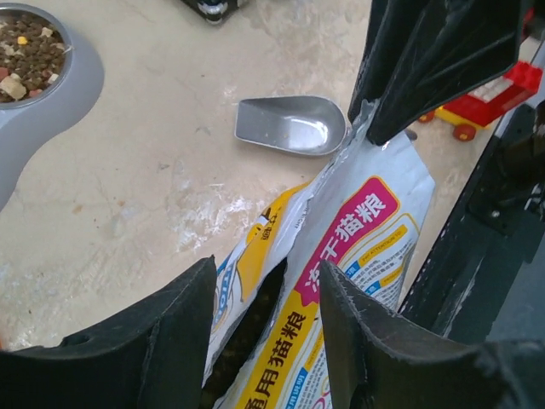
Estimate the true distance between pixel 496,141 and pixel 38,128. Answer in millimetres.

They're about 602 mm apart.

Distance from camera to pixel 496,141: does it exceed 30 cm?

Yes.

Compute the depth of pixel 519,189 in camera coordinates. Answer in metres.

0.480 m.

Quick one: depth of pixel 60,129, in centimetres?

About 45.9 cm from the camera.

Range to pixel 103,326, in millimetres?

83 mm or so.

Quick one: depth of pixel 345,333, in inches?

Looks like 3.5 in.

